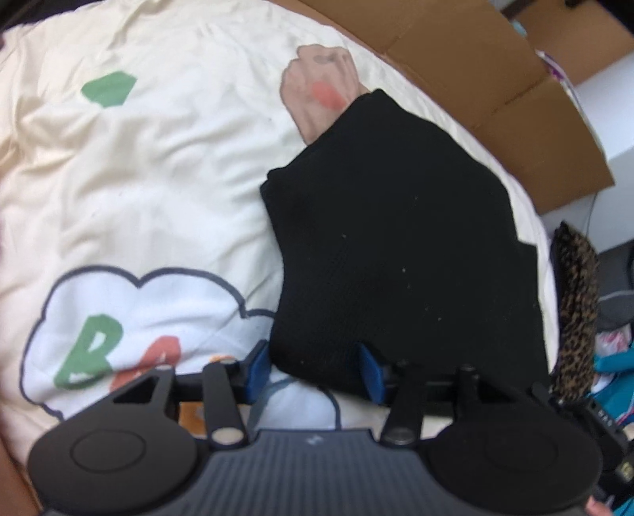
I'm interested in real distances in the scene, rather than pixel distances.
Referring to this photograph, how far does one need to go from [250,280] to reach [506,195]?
32.5 centimetres

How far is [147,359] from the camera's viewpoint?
12.7 cm

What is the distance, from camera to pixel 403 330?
7.18 inches

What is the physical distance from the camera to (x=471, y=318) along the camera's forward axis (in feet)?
0.744

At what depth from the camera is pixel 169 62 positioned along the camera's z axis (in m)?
0.179

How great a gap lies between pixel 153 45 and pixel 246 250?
21.5cm

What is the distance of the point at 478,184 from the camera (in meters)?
0.281

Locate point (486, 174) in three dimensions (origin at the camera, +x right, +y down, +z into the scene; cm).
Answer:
(20.7, -10.8, 29.4)

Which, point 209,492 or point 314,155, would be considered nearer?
point 209,492

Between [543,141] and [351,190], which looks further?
[543,141]

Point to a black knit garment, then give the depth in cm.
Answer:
(396, 246), 20.8 cm

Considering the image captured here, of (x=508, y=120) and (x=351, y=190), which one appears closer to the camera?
(x=351, y=190)

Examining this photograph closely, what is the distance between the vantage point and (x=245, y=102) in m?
0.207

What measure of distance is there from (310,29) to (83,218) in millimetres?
348

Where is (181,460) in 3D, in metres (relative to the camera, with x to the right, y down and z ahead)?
(-0.027, 0.039, 0.046)

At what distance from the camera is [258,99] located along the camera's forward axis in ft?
0.708

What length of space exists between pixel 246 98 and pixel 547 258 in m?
0.550

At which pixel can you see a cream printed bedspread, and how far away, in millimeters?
(131, 179), 145 millimeters

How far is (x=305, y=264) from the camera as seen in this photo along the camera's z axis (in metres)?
0.176
